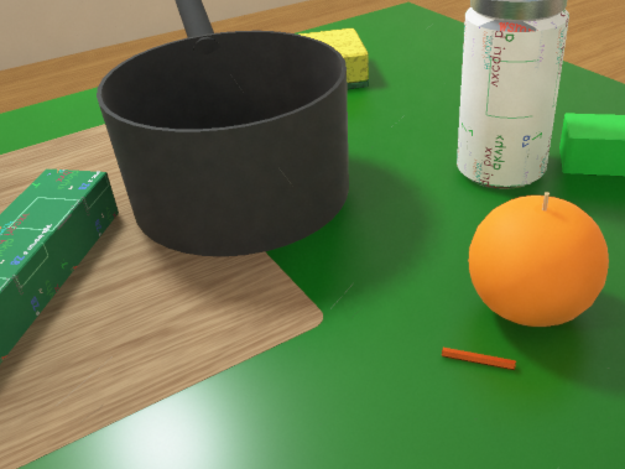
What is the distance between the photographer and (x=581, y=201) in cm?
48.5

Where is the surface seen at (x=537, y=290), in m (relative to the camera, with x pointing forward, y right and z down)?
(0.347, 0.115, 0.029)

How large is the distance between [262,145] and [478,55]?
15.9cm

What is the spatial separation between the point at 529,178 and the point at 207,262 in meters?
0.239

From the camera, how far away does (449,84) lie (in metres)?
0.661

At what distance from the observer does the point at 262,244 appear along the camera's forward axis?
46.0 cm

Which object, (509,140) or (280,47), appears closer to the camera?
(509,140)

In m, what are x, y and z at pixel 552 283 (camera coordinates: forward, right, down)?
(0.345, 0.122, 0.025)

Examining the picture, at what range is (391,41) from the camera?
2.509 feet

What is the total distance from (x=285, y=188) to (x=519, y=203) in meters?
0.149

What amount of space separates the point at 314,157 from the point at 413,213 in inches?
3.54

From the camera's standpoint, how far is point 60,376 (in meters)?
0.383

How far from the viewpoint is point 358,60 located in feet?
2.139

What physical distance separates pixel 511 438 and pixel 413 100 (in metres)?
0.383

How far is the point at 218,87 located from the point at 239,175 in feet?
0.540

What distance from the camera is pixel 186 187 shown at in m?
0.432

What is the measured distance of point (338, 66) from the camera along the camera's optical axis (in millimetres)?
488

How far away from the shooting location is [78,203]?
1.518 ft

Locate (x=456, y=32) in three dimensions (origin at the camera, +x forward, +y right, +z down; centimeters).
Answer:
(77.2, 16.2, -22.7)
